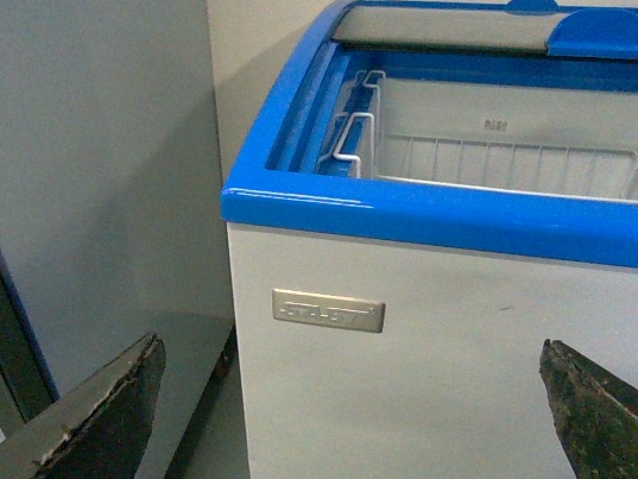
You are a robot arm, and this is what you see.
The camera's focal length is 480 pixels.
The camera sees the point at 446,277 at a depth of 28 centimeters.
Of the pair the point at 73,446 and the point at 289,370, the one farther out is the point at 289,370.
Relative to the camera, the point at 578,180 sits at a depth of 77 centimeters.
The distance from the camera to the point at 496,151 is 76 centimeters.
